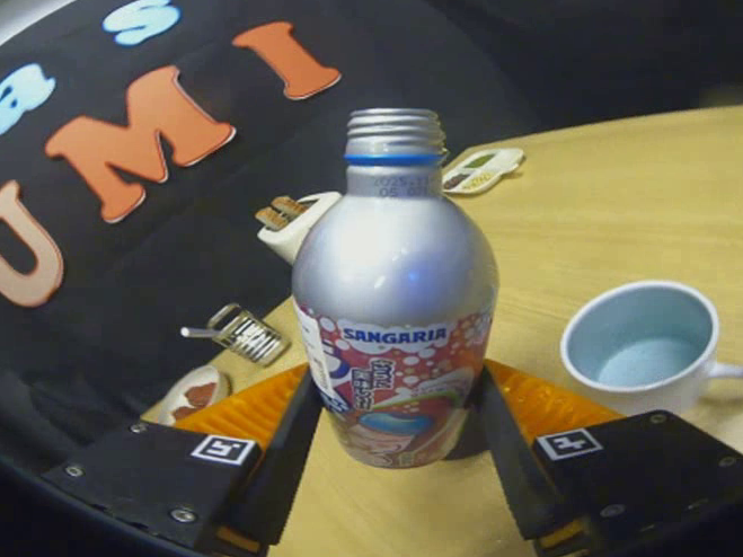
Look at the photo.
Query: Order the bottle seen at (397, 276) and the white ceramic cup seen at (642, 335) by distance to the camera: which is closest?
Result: The bottle
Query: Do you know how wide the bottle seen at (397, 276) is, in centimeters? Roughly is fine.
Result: 6 cm
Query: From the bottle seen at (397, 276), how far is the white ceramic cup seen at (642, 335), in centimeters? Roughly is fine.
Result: 16 cm
